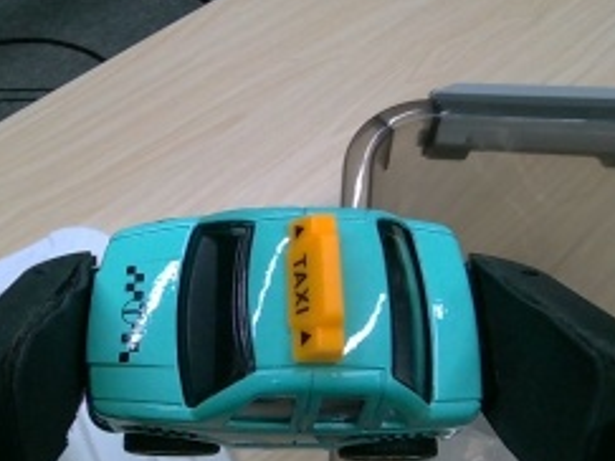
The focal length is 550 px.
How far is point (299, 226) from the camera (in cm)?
8.4
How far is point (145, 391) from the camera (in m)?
0.083
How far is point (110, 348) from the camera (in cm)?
8.7
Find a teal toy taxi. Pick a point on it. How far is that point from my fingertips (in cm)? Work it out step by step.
Where the fingertips would meet: pixel (279, 300), depth ≈ 11.4 cm
Teal toy taxi: pixel (284, 322), depth ≈ 8.1 cm
Forward = object depth - fingertip depth = 8.1 - 11.4 = -3.3 cm
Right of the fingertips ≈ -0.2 cm
Down from the fingertips ≈ 0.1 cm
Distance = √(forward² + right² + down²) = √((-3.3)² + (-0.2)² + 0.1²) = 3.3 cm
